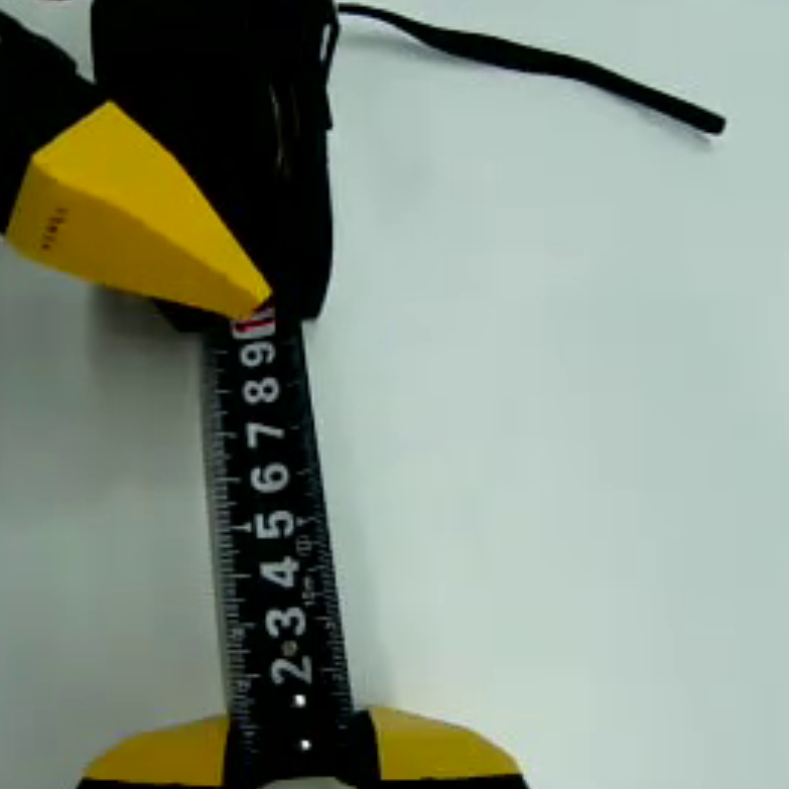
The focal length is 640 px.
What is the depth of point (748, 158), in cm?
17.1
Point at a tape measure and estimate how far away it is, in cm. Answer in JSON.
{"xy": [288, 693], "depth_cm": 10.9}
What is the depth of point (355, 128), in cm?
17.8
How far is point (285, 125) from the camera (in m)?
0.110
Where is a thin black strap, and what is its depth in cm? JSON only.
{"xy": [457, 43], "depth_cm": 18.5}
